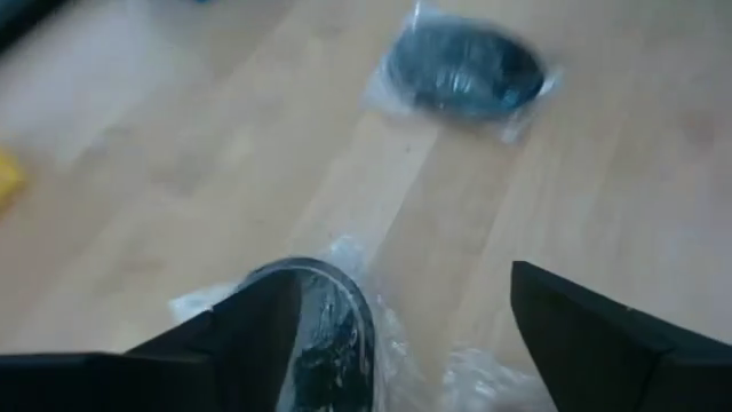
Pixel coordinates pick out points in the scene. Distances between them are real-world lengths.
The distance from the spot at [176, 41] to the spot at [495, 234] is 10.0 inches.
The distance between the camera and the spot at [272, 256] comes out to 7.6 inches.
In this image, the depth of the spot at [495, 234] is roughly 7.6 inches.
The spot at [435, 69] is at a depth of 9.1 inches.
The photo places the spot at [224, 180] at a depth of 8.4 inches.
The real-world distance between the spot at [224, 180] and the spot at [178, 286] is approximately 2.5 inches.
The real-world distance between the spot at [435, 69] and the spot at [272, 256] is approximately 5.9 inches.
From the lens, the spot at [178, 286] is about 7.4 inches away.
